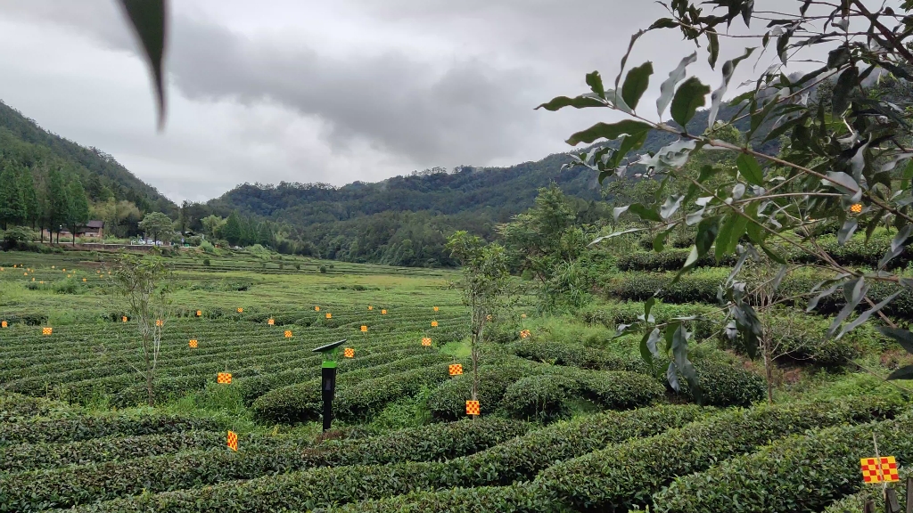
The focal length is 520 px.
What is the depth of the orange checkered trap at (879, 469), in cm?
304.3
